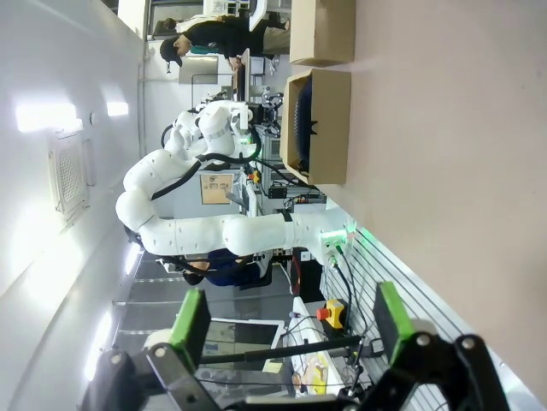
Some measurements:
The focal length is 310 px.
**Where along the depth axis is the point at 456,95, counting from the camera? Answer in a sentence.**
The point at 456,95 appears at a camera distance of 0.3 meters.

**Depth reading at the point at 26,237? Tell me briefly.**
The scene depth at the point at 26,237 is 1.8 meters.

**Judging from the image, how far is the point at 38,55 from the point at 486,252? Answer in a sentence.**
The direct distance between the point at 38,55 and the point at 486,252 works out to 3.0 meters.

**From the camera, how far is the point at 486,252? Answer in a sentence.**
The distance from the camera to the point at 486,252 is 0.3 meters.

